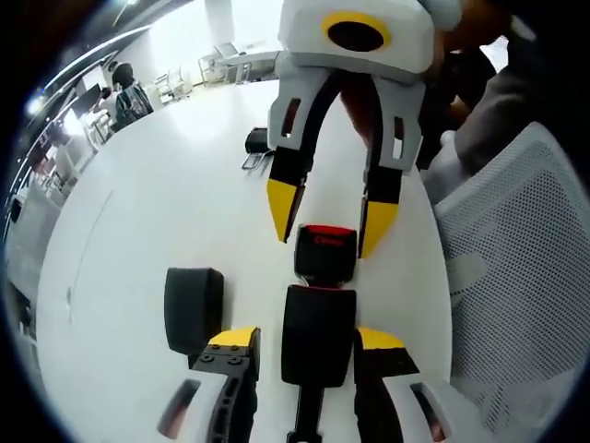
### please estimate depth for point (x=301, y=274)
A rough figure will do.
15 centimetres.

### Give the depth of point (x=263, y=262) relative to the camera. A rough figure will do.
17 centimetres.

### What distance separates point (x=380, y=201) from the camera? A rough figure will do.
12 centimetres.

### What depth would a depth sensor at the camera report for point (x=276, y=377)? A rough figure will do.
12 centimetres.

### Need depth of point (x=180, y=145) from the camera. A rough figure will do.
26 centimetres.

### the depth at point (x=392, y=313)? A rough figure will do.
15 centimetres.

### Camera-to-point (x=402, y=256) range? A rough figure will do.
17 centimetres.

